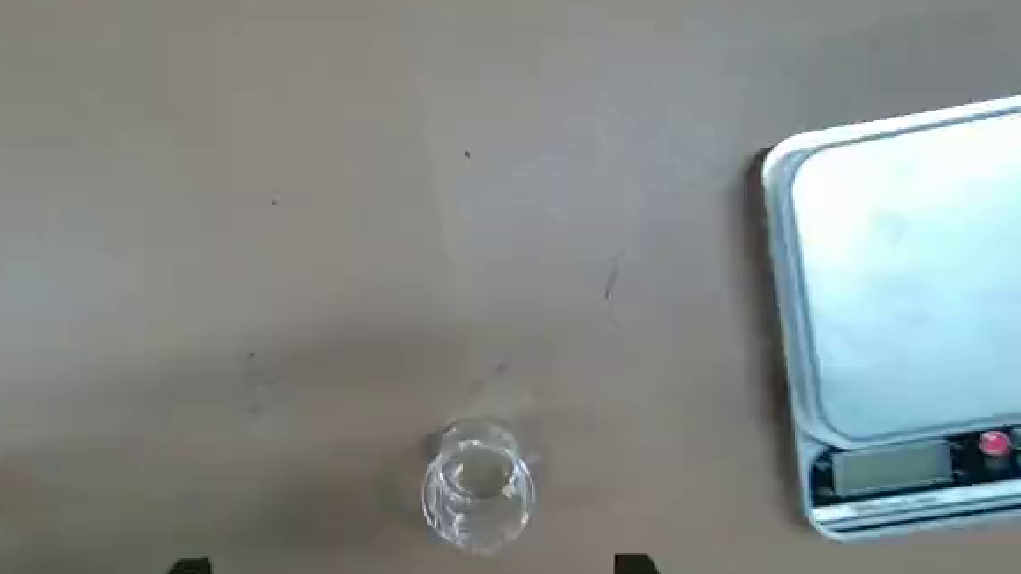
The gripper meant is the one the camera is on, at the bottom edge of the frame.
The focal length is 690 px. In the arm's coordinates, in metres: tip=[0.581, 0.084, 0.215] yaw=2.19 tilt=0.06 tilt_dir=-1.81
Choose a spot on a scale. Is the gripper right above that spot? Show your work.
Scale: at (892, 212)
Spot straight below the gripper: (458, 396)
Offset right in the picture: about 0.203 m
Offset up in the picture: about 0.091 m
Picture right, in the arm's axes = (cos(yaw), sin(yaw)) = (cos(2.19), sin(2.19)) = (-0.580, 0.814)
Picture up, in the arm's axes = (-sin(yaw), cos(yaw)) = (-0.814, -0.580)
Move = offset right * picture right + offset up * picture up = 0.203 * (-0.580, 0.814) + 0.091 * (-0.814, -0.580) = (-0.192, 0.112) m
New position = tip + move = (0.581, 0.084) + (-0.192, 0.112) = (0.389, 0.196) m
Length of the move = sqrt((-0.192)^2 + 0.112^2) = 0.222 m
Lined up (within 0.02 m)? 0.222 >= 0.02, so no
